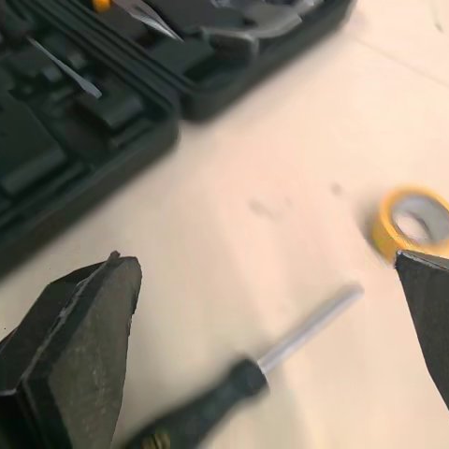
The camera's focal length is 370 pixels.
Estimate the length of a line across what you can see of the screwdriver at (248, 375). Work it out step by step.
Actual span ~ 1.7 cm
Edge pixels: (238, 361), (260, 392)
Span in the image = sqrt((260 - 238)**2 + (392 - 361)**2) = 38 px
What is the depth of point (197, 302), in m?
0.187
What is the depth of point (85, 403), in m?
0.062
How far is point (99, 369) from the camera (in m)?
0.068
